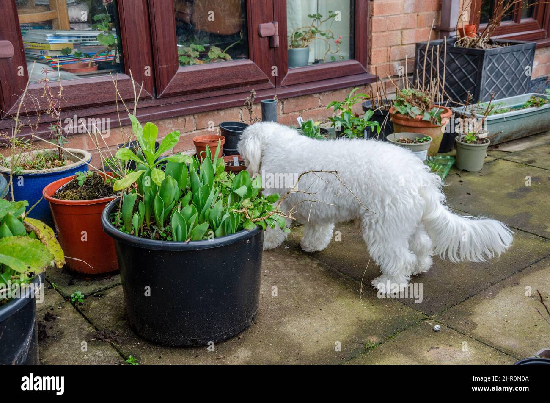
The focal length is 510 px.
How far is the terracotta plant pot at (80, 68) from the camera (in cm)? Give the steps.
Endpoints: (59, 68), (97, 66)
Actual size ≈ 32.0 cm
Apparent size = √((97 - 59)² + (68 - 66)²) = 38 px
Depth = focal length · actual size / apparent size = 510 · 32.0 / 38 = 429.5 cm
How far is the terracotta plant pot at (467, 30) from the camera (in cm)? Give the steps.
Endpoints: (458, 30), (476, 30)
Actual size ≈ 22.0 cm
Apparent size = 476 - 458 = 18 px
Depth = focal length · actual size / apparent size = 510 · 22.0 / 18 = 623.3 cm
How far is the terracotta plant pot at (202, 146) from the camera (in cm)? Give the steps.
Endpoints: (193, 141), (224, 141)
Actual size ≈ 27.0 cm
Apparent size = 224 - 193 = 31 px
Depth = focal length · actual size / apparent size = 510 · 27.0 / 31 = 444.2 cm
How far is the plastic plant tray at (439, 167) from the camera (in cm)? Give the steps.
Endpoints: (454, 157), (441, 179)
Actual size ≈ 24.5 cm
Apparent size = √((454 - 441)² + (179 - 157)²) = 26 px
Depth = focal length · actual size / apparent size = 510 · 24.5 / 26 = 480.6 cm
